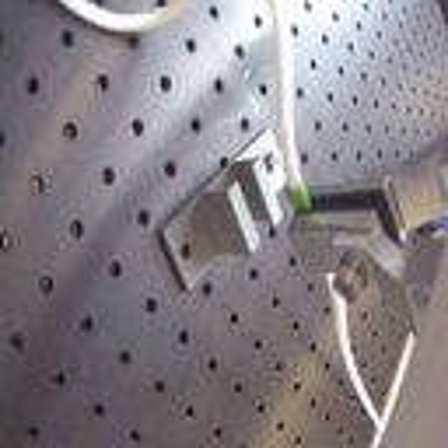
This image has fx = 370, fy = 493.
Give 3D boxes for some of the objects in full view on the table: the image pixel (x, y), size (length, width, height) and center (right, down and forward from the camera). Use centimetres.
- gray metal bracket: [222, 218]; [8.6, 3.0, 2.9]; [0.9, -0.8, 20.0] cm

